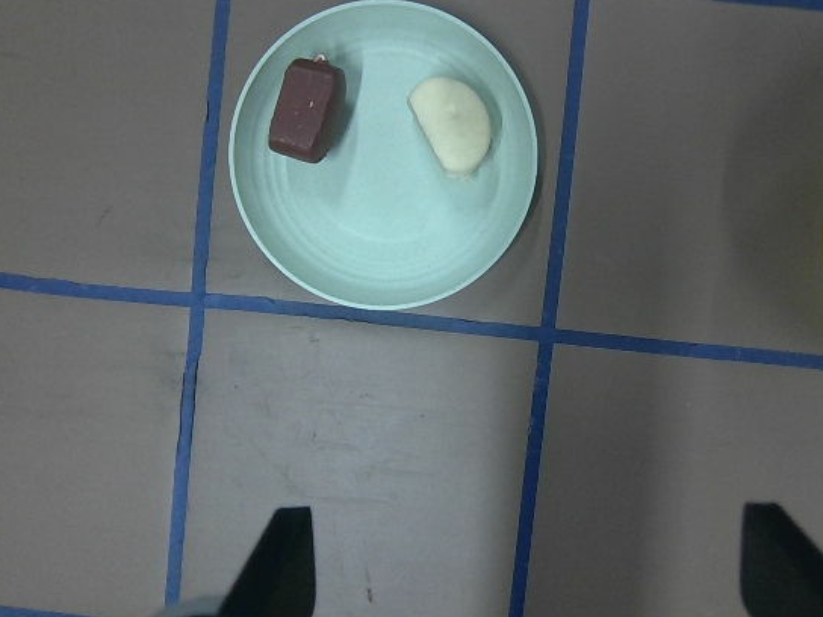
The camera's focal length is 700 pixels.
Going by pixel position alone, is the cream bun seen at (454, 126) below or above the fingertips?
above

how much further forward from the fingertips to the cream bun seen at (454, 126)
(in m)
0.288

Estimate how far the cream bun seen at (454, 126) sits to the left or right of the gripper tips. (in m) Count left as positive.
+0.021

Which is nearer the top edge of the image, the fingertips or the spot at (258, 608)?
the fingertips

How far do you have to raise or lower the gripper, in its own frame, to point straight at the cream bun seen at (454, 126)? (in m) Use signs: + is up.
+0.117

